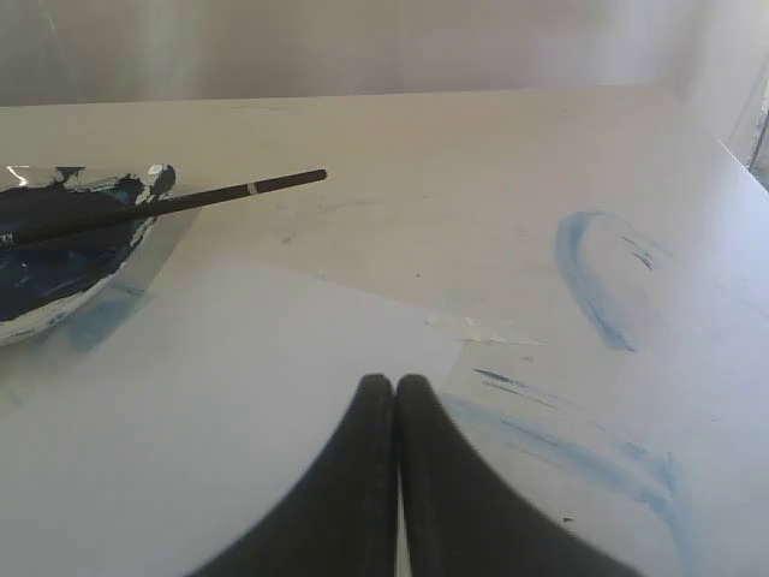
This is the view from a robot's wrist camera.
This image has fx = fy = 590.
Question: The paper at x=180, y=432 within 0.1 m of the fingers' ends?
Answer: No

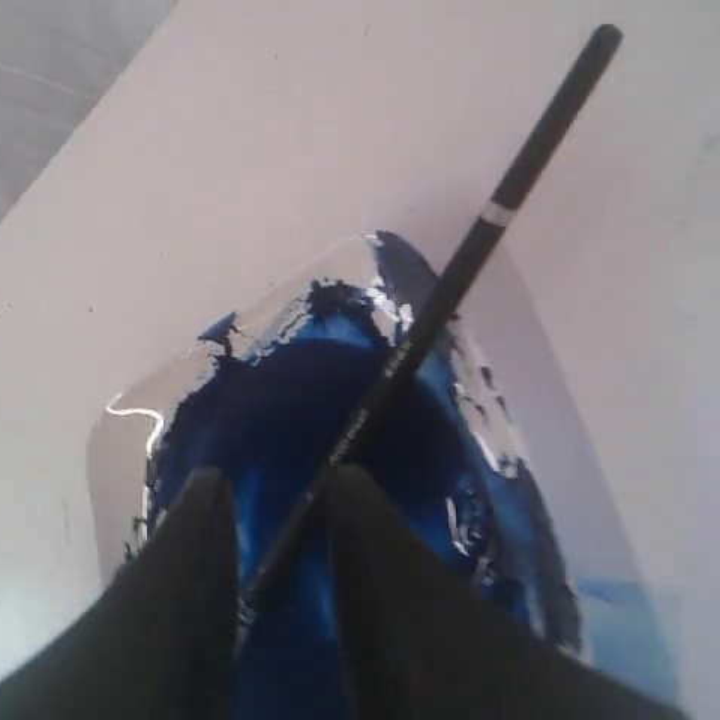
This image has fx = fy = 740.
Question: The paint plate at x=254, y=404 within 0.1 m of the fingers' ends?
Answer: No

